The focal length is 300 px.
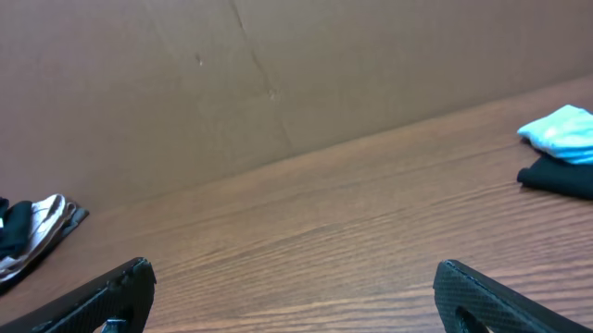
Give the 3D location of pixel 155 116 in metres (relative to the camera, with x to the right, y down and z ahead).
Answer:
(-0.288, -0.103, 0.622)

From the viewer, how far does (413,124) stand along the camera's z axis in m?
0.595

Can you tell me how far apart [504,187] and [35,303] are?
711 mm

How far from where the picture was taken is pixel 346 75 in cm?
56.8

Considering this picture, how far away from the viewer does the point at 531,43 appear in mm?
525

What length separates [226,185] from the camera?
2.103 ft

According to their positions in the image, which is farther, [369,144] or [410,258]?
[369,144]

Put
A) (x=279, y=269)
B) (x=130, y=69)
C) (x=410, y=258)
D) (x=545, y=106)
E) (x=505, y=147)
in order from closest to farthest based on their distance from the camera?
(x=410, y=258)
(x=279, y=269)
(x=505, y=147)
(x=545, y=106)
(x=130, y=69)

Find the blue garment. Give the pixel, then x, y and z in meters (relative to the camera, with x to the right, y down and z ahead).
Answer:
[565,129], at (0.328, -0.043, 0.359)

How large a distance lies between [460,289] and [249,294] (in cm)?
30.5

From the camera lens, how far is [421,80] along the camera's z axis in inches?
22.24

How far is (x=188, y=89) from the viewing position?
1.941 ft

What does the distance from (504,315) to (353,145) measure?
1.792 feet

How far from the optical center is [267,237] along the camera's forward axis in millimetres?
432

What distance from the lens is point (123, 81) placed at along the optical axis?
0.590 metres

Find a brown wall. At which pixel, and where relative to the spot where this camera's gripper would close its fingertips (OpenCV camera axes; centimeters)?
(277, 75), offset (-3.1, -20.7, 47.9)

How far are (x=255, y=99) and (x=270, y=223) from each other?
10.31 inches

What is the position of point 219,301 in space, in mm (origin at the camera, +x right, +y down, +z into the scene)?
(-88, 160, 352)

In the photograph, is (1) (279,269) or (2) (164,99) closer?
(1) (279,269)
